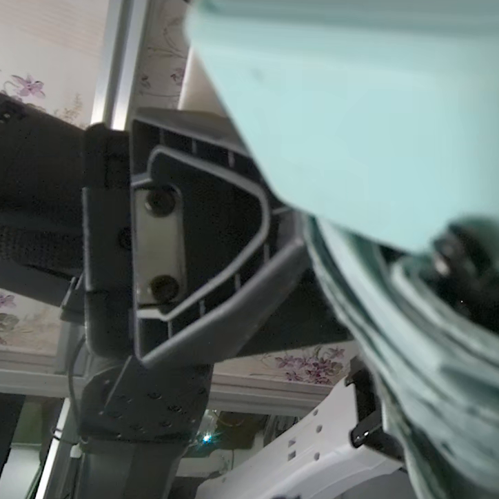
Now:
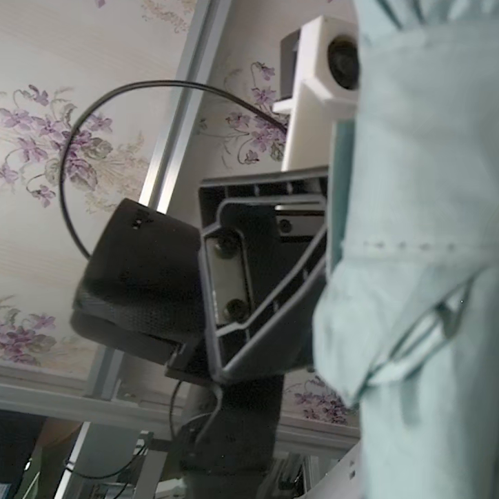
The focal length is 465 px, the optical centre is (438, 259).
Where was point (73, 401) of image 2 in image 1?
[45, 378]
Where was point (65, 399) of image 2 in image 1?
[36, 377]
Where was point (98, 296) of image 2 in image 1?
moved
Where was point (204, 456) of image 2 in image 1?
moved
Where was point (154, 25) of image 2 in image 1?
out of view
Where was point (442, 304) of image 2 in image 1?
moved
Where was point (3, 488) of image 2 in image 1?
out of view
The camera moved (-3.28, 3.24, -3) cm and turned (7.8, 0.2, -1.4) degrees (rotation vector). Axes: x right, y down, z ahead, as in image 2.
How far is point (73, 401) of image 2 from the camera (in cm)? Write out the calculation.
Match in image 1: (45, 378)
Lens distortion: small, but non-square pixels can throw off triangulation
Depth ≈ 53.5 cm
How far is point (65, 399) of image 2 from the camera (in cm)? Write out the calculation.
Match in image 1: (36, 377)
Lens distortion: small, but non-square pixels can throw off triangulation
Depth ≈ 53.2 cm
